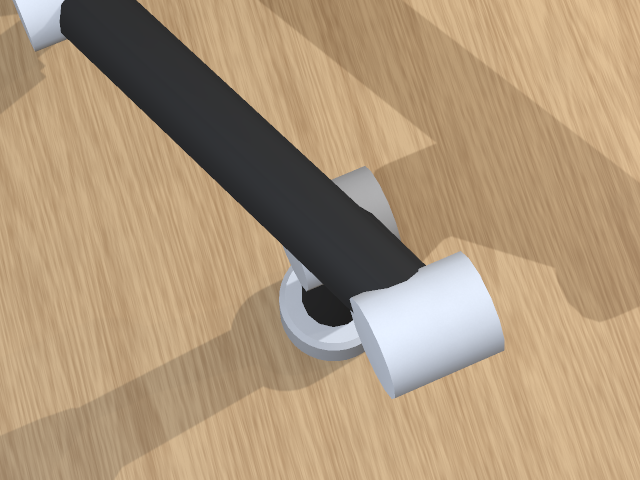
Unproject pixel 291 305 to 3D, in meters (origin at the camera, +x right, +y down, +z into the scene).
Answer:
(-0.019, 0.045, 1.184)

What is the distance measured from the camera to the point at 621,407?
1197mm

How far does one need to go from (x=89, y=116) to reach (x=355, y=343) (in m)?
0.27

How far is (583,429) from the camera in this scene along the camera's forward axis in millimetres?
1191

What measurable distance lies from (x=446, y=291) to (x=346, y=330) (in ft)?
1.01

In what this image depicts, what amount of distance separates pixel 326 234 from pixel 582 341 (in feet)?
1.20

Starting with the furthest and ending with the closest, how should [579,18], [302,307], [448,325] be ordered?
[579,18]
[302,307]
[448,325]

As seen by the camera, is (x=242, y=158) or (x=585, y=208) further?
(x=585, y=208)

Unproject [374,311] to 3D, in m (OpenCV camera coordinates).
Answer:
(0.027, 0.036, 0.873)

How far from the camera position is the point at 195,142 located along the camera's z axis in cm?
94.2

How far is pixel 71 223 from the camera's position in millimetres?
1241

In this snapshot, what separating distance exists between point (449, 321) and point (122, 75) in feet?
0.78

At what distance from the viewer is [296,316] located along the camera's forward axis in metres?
1.18

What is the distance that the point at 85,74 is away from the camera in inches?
50.38

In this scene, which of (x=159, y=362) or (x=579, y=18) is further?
(x=579, y=18)

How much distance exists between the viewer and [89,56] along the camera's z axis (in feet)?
3.22

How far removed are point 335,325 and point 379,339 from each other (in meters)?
0.31

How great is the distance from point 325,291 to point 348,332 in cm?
7.7

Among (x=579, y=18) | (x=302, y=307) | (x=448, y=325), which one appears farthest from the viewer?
(x=579, y=18)

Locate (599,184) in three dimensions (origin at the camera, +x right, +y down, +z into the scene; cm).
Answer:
(20.1, -4.0, 125.1)

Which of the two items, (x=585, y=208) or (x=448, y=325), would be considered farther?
(x=585, y=208)

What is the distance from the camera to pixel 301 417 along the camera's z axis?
119.4 centimetres

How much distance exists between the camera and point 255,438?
118.9 centimetres
